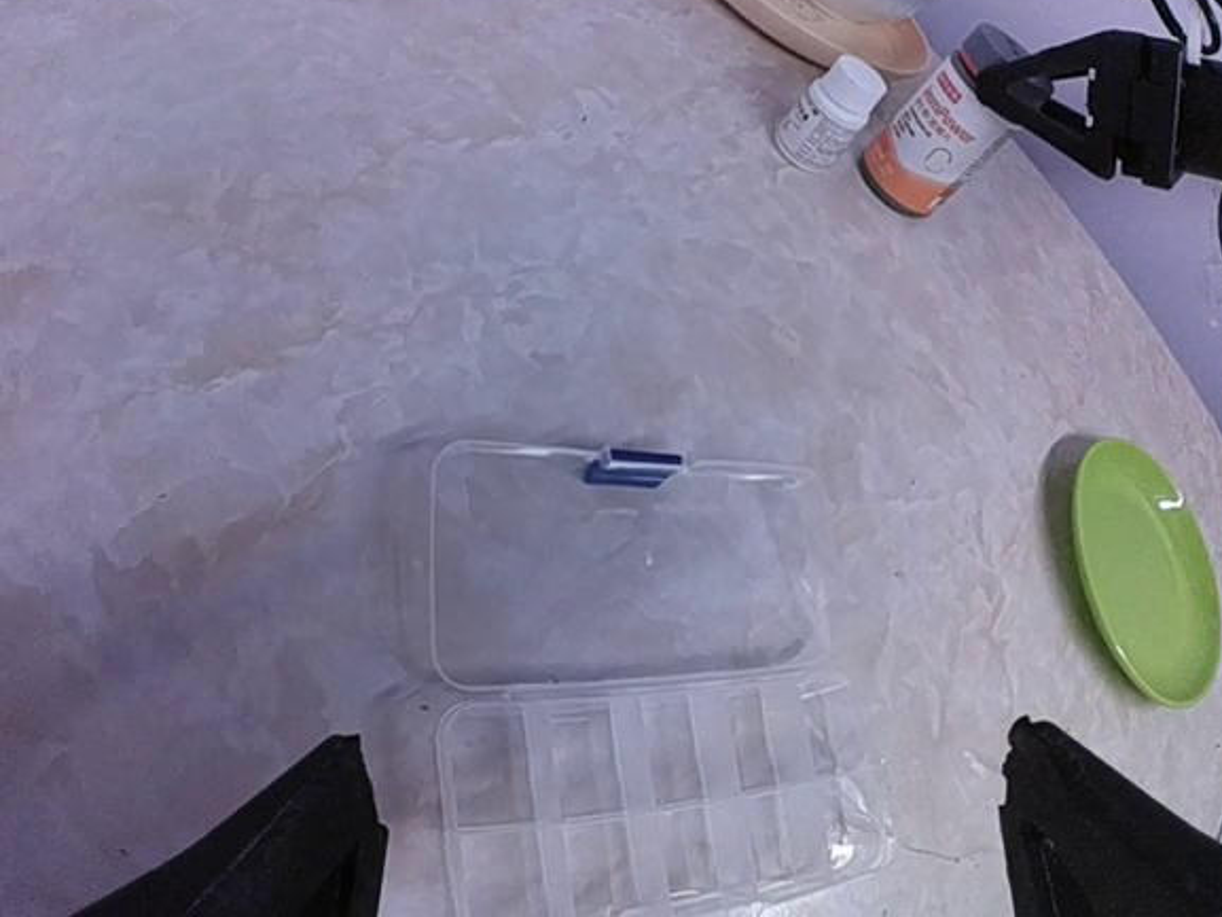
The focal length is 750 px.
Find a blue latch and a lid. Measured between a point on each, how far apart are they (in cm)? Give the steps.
Blue latch: at (619, 466), depth ≈ 22.0 cm
Lid: at (685, 572), depth ≈ 23.0 cm
Offset across the image ≈ 3.9 cm
Depth offset = 23.0 − 22.0 = 1.0 cm
Straight-line distance = √(offset across the image² + depth offset²) = √(3.9² + 1.0²) = 4.0 cm
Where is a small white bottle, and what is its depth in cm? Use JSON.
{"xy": [831, 113], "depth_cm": 33.9}
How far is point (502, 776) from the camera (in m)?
0.18
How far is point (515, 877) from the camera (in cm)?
16.4
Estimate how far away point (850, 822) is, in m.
0.21
